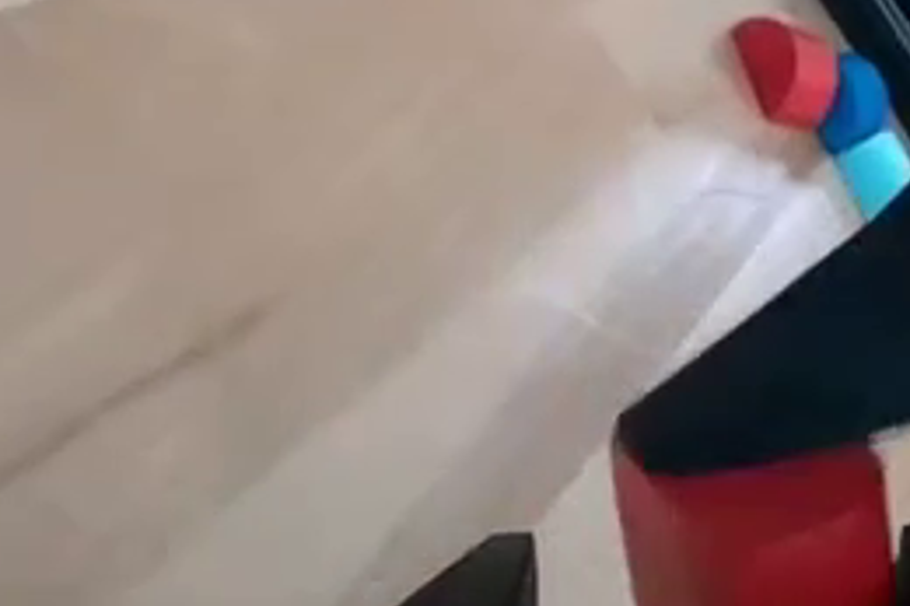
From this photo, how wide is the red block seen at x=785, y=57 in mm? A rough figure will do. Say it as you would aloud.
thirty-two millimetres
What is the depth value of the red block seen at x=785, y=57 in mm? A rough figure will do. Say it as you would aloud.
three hundred ninety-four millimetres
